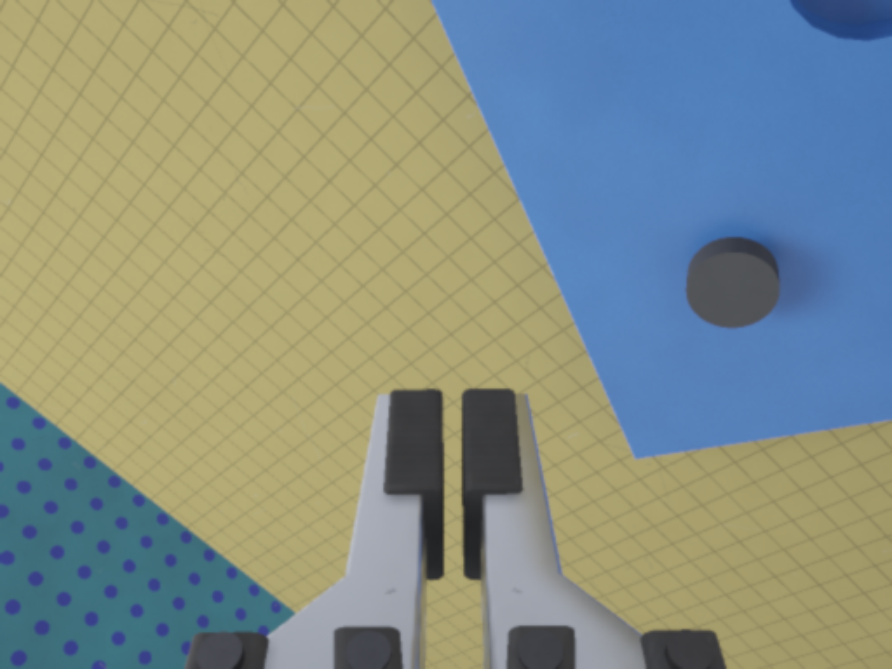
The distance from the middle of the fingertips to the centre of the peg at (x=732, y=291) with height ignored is 50 millimetres.
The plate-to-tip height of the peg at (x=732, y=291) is 8 millimetres.
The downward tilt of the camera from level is 51°.
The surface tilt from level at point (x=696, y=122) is 0°.
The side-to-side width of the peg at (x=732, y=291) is 21 millimetres.
